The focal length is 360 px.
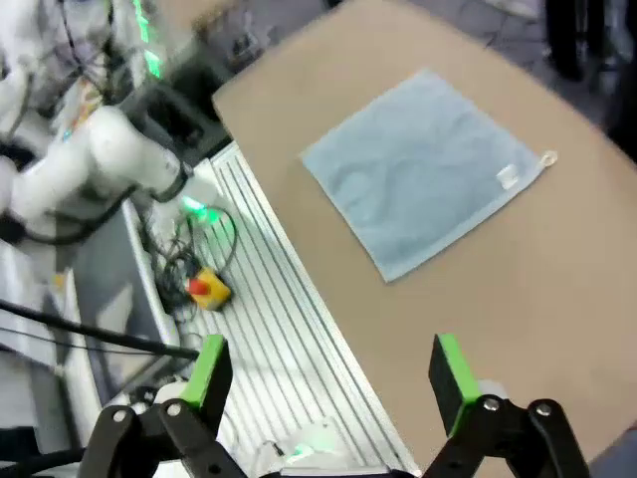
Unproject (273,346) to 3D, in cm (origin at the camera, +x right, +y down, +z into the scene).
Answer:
(-10.1, 21.7, 75.8)

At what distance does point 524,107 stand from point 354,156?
1.142 ft

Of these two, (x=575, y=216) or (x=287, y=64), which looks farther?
(x=287, y=64)

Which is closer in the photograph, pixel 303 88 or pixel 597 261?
pixel 597 261

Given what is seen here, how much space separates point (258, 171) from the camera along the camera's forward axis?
77.1cm

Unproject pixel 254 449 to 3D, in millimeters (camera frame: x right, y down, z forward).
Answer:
(-141, 439, 686)

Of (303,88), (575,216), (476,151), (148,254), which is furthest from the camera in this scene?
(148,254)

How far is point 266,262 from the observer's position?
0.84 m

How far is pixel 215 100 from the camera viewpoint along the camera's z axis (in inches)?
37.55

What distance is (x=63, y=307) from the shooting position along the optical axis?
104.5 cm

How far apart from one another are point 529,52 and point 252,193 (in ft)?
5.56

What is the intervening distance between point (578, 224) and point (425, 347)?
316 mm

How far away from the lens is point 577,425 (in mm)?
376

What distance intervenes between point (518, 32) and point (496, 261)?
1.86 meters

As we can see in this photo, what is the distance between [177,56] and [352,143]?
1.42 metres

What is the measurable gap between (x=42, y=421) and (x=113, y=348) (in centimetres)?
38.8

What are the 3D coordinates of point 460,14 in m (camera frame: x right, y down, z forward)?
(0.869, -1.429, 1.796)

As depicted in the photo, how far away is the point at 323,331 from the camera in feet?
2.38

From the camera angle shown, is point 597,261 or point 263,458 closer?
point 597,261

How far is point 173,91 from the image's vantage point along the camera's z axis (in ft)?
5.62

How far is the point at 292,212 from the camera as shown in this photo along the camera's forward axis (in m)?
0.69

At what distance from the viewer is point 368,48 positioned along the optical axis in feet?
2.58

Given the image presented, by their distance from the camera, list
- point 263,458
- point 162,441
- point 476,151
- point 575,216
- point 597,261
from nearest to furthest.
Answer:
point 162,441, point 597,261, point 575,216, point 476,151, point 263,458
